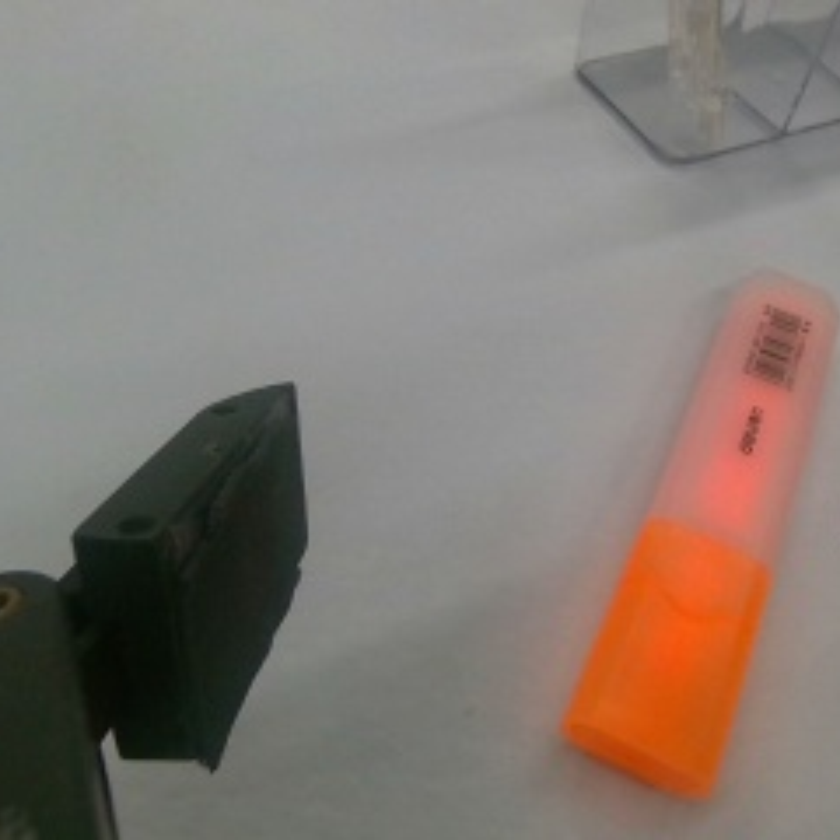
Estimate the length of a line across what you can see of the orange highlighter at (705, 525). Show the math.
Real size ≈ 2.3 cm
Edge pixels: (652, 505), (774, 551)
Size in the image = √((774 - 652)² + (551 - 505)²) = 130 px
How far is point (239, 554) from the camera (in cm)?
7.5
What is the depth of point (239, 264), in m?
0.184
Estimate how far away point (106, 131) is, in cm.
21.1
